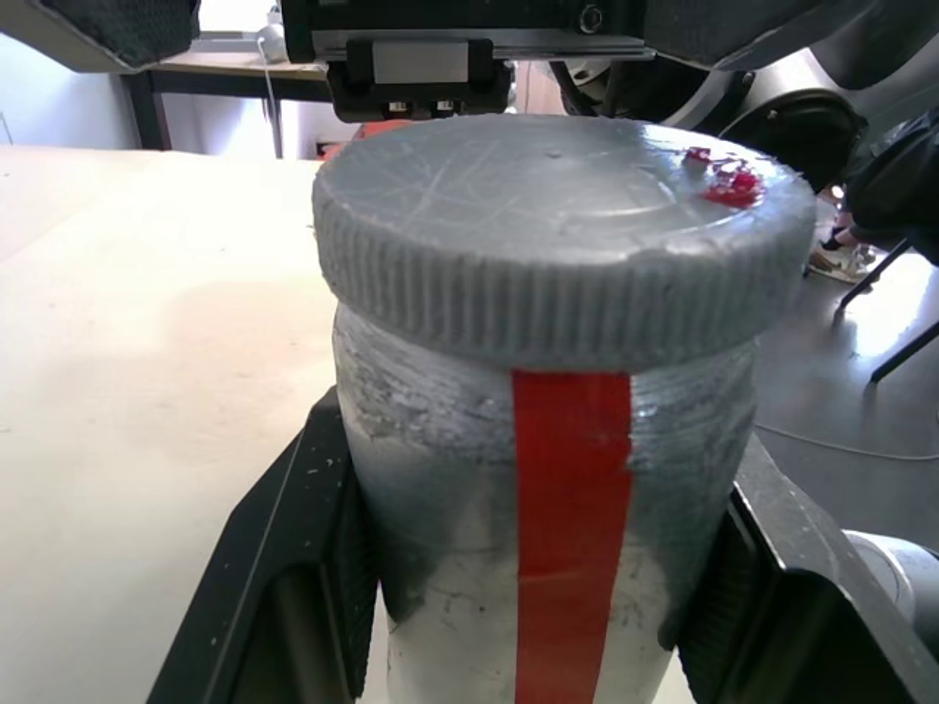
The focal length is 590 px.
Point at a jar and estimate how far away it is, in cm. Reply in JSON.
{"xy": [543, 500], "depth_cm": 5.5}
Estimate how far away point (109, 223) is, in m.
0.451
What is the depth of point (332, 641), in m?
0.063
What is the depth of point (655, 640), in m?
0.068
